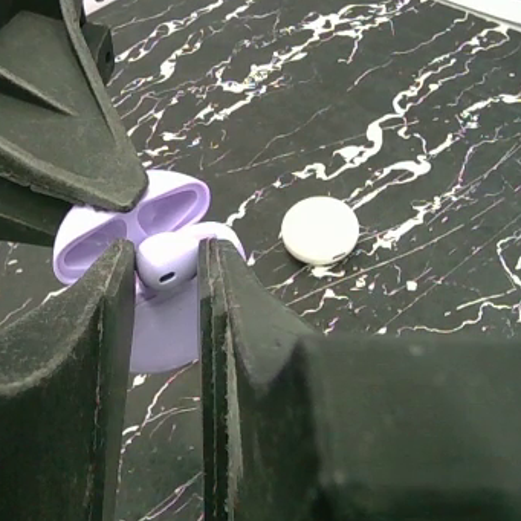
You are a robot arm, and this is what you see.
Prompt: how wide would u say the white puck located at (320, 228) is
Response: approx. 1.9 inches

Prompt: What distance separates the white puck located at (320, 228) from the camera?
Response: approx. 15.4 inches

